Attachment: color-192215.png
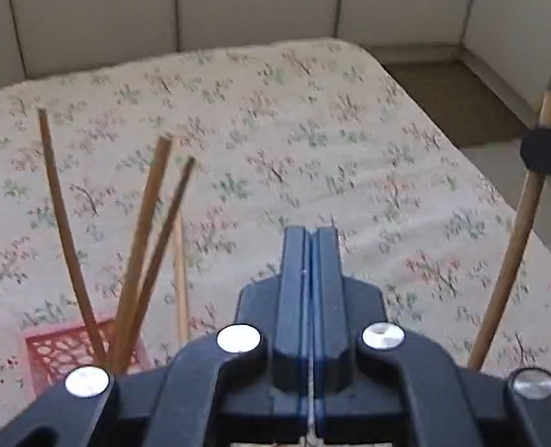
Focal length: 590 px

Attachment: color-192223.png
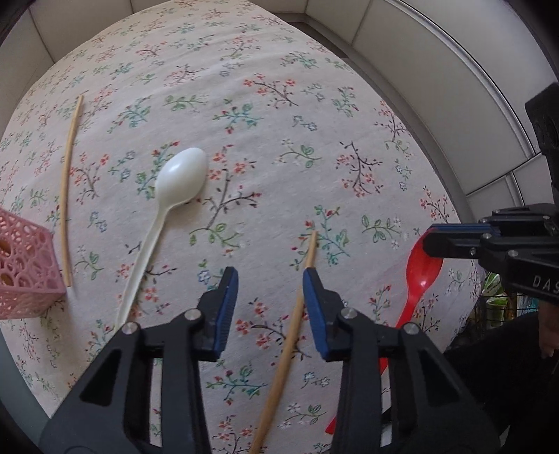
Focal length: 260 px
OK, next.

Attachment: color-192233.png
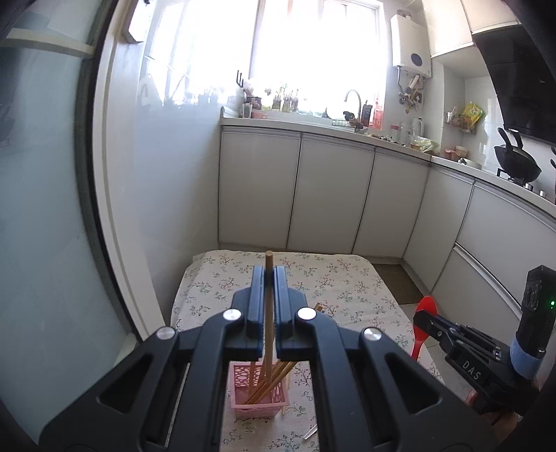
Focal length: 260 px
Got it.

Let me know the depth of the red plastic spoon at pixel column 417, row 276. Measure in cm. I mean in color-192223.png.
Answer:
Around 12.4 cm.
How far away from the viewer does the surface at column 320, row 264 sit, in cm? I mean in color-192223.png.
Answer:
That's 15.2 cm.
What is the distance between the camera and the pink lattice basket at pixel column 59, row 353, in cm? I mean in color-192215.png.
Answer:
About 28.5 cm from the camera.
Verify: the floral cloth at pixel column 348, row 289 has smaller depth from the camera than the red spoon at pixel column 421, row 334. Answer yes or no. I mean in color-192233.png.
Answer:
no
